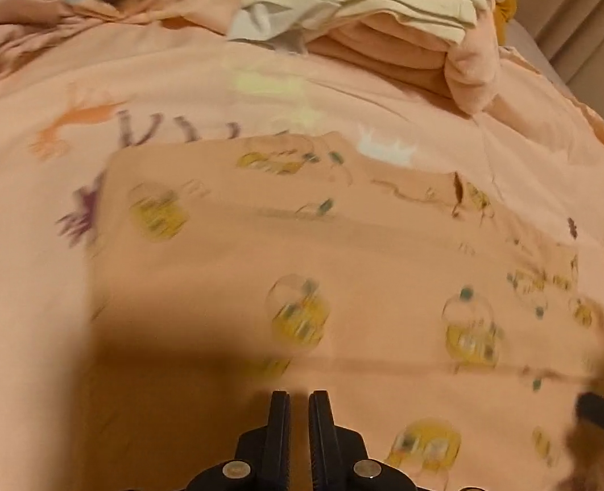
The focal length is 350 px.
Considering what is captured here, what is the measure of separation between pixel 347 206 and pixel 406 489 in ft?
0.542

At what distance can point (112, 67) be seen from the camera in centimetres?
22.7

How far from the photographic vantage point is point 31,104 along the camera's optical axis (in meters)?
0.187

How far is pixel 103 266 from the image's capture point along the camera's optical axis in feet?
0.474

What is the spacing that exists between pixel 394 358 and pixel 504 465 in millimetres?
90

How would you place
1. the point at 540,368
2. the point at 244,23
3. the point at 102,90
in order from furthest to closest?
the point at 244,23 → the point at 102,90 → the point at 540,368

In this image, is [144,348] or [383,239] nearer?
[144,348]

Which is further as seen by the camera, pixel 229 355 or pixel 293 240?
pixel 293 240

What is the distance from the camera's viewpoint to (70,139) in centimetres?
18.3

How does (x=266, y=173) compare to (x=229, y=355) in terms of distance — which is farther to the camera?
(x=266, y=173)

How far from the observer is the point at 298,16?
11.00 inches

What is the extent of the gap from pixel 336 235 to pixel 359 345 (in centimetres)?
6.2

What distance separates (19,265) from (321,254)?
0.152 meters

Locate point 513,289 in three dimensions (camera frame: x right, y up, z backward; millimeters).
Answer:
(144, -24, -206)

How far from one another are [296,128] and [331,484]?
224mm

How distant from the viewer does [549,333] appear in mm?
192

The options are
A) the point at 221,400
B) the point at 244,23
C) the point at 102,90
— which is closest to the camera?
the point at 221,400

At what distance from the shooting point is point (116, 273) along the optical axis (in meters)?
0.144

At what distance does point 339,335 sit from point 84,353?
4.36 inches

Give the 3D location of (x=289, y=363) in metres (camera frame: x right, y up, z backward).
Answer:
(-0.005, -0.047, -0.135)

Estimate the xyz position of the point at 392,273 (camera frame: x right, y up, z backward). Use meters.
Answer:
(0.048, -0.014, -0.179)

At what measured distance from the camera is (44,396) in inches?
4.10

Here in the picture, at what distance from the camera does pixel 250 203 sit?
186 mm
